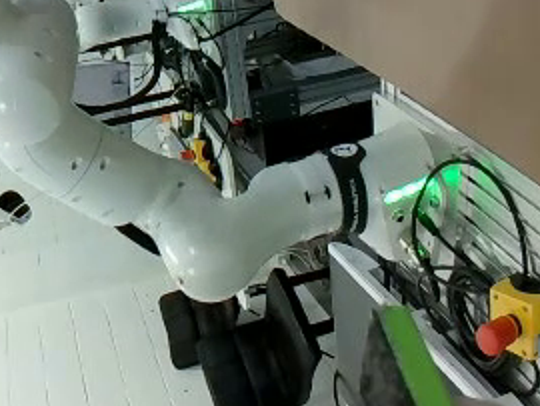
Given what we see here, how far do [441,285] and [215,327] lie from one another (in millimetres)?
2292

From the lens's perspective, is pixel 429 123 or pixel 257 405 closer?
pixel 429 123

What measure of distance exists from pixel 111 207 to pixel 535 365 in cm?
55.8

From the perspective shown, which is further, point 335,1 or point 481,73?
point 335,1

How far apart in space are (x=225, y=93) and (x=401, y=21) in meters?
1.383

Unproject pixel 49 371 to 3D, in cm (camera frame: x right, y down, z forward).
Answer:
(-105.1, 83.6, 336.0)

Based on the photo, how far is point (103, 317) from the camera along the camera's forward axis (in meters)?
3.724

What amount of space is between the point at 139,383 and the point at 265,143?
145.2cm

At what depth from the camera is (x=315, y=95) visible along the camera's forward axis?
222.3cm

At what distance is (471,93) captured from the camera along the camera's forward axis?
637mm

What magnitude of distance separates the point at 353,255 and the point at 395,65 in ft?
1.717

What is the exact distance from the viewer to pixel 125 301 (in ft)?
12.553

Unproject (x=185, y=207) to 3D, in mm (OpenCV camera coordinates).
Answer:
(-102, 5, 875)

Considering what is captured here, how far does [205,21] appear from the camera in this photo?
1966 millimetres

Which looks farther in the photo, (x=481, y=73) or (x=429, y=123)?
(x=429, y=123)

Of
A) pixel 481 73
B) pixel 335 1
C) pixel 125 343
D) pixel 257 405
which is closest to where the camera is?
pixel 481 73

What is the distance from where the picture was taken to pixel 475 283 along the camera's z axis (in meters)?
0.922

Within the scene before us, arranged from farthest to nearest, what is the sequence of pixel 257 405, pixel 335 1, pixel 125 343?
pixel 125 343 > pixel 257 405 > pixel 335 1

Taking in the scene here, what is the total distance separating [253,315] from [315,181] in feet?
7.744

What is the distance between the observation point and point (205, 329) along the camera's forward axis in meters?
3.224

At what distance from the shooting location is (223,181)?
2136mm

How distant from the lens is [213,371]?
3.007m

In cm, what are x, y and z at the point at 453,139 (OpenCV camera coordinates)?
(24.2, -8.0, 93.2)
